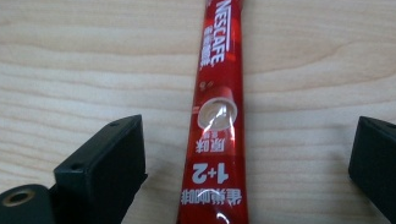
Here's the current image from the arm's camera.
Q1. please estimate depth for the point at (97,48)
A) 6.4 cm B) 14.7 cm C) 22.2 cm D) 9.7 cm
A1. B

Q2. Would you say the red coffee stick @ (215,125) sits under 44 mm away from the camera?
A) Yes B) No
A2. B

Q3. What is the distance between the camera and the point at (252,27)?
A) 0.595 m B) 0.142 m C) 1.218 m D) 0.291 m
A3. B

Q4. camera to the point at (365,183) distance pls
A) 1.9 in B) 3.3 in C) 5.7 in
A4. B

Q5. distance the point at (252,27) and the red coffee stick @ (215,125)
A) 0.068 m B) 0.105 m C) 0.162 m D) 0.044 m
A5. A

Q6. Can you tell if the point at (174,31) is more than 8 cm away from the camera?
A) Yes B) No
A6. A

